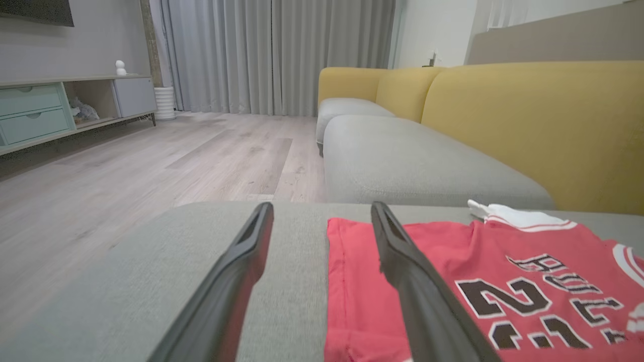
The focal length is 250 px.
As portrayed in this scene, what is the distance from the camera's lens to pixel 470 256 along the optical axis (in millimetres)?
264

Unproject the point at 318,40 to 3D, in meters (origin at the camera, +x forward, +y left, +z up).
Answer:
(3.221, 0.042, 1.997)

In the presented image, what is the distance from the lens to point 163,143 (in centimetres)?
197.7

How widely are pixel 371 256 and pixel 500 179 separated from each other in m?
0.562

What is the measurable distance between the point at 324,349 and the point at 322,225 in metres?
0.188

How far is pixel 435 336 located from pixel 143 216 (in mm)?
1237

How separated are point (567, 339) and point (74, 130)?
241.5 cm

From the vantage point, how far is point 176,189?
1.253m

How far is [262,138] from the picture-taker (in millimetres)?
2273

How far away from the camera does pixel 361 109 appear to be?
188.1 cm

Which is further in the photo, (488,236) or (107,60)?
(107,60)

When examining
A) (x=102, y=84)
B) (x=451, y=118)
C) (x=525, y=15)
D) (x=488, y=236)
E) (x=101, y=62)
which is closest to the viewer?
(x=488, y=236)

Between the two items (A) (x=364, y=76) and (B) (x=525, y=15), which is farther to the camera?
(A) (x=364, y=76)

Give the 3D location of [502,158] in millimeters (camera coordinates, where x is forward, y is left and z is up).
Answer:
(857, -645, 119)

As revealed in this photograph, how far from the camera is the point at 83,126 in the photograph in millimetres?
1714

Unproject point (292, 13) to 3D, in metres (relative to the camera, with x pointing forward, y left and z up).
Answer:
(3.074, 0.367, 2.266)

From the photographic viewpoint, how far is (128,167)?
4.880 ft

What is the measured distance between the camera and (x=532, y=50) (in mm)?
1096

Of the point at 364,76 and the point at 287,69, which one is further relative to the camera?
the point at 287,69

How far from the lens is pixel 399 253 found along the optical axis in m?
0.079

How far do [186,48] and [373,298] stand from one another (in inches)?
157.33

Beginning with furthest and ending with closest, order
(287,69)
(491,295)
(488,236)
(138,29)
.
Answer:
(287,69), (138,29), (488,236), (491,295)

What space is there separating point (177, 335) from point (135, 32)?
11.779ft
